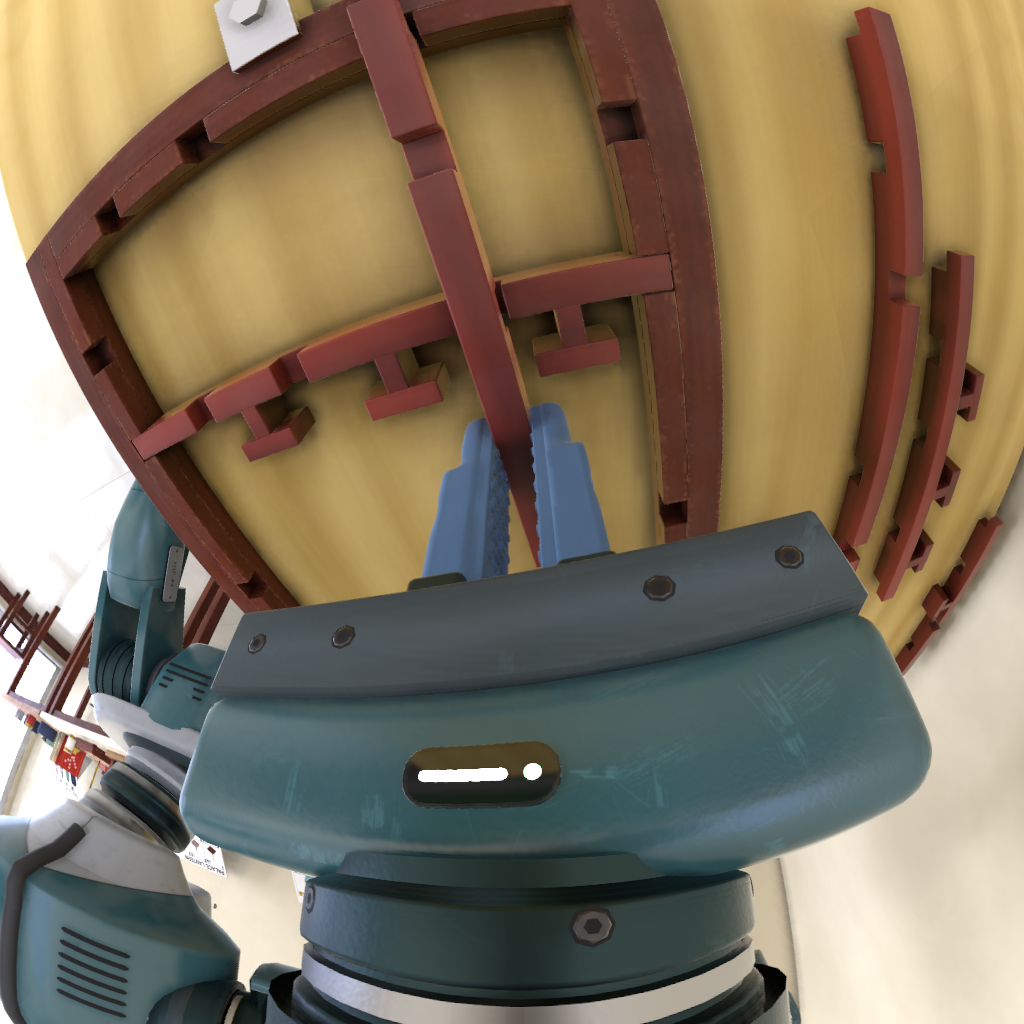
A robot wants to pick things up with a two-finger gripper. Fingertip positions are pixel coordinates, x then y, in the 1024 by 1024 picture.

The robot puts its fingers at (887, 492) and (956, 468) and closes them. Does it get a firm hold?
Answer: Yes

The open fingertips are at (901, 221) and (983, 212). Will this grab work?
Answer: No

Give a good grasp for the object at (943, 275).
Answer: [[901, 459], [959, 440]]

